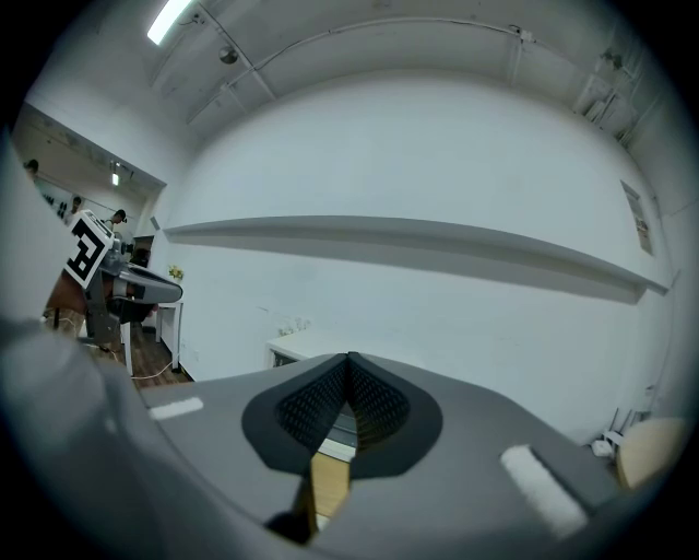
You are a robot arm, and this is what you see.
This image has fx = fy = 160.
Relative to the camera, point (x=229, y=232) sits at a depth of 1122 millimetres.
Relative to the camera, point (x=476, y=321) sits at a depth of 581 millimetres.
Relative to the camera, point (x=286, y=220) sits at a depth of 804 millimetres.
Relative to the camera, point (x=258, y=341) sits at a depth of 879 millimetres.
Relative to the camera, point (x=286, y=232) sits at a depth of 935 millimetres.
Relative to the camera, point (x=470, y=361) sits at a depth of 559 millimetres.
